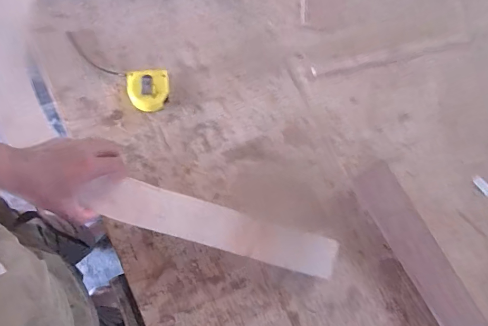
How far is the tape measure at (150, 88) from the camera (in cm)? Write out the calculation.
Edge pixels: (126, 89), (170, 89)
Real size: about 7.4 cm
Size in the image = 170 - 126 = 44 px
Focal length: about 380 px
Distance from the camera = focal length * real size / size in the image = 380 * 7.4 / 44 = 63.9 cm
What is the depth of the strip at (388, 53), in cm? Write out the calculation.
Edge pixels: (308, 72), (469, 39)
Real size: about 29.7 cm
Size in the image = sqrt((469 - 308)^2 + (72 - 39)^2) = 164 px
Distance from the camera = focal length * real size / size in the image = 380 * 29.7 / 164 = 68.8 cm
